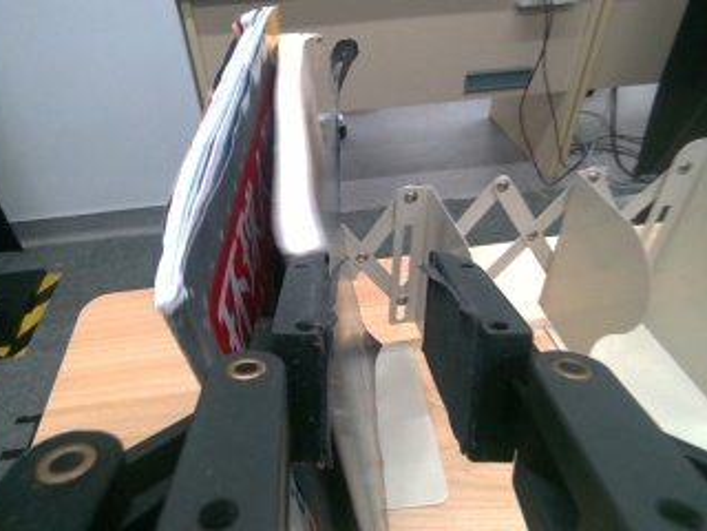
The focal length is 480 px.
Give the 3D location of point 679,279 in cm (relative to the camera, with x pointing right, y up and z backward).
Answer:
(25.8, -1.1, -39.1)

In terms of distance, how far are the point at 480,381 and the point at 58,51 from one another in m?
1.52

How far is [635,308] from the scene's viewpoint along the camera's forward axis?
310 mm

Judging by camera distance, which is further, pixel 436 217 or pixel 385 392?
pixel 385 392

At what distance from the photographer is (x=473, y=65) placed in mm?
1472

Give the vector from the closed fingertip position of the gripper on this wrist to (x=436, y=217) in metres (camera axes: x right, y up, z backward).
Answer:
(0.052, 0.040, -0.217)

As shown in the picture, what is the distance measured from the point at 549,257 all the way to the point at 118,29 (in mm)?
1284

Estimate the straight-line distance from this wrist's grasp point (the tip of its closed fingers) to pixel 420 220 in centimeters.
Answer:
24.0

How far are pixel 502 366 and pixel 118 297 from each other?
0.48 metres

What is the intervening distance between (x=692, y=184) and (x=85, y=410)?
1.645ft

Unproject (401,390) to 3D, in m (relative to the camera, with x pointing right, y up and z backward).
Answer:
(0.038, -0.100, -0.387)

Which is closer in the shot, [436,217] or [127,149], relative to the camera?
[436,217]

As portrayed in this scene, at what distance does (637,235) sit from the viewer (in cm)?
29.8

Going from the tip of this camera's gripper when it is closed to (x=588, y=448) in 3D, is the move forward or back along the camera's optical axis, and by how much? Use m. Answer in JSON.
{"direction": "back", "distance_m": 0.059}

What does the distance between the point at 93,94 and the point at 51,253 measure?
55.0cm

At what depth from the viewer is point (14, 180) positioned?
56.78 inches

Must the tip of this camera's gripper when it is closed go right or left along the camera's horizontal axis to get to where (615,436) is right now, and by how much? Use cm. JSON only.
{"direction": "right", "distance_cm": 2.6}

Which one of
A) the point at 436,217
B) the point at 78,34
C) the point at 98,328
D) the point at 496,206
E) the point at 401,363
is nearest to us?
the point at 436,217

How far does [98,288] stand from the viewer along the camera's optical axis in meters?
1.39

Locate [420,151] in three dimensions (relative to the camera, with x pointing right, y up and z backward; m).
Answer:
(0.269, 0.459, -1.949)

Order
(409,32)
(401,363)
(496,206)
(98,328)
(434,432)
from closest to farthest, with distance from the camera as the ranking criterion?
(434,432), (401,363), (98,328), (409,32), (496,206)

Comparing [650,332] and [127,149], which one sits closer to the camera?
[650,332]

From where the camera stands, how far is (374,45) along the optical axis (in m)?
1.39

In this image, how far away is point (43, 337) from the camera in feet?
4.09

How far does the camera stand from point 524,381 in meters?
0.08

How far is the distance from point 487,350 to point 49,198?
1765 millimetres

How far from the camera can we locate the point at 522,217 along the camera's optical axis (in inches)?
14.59
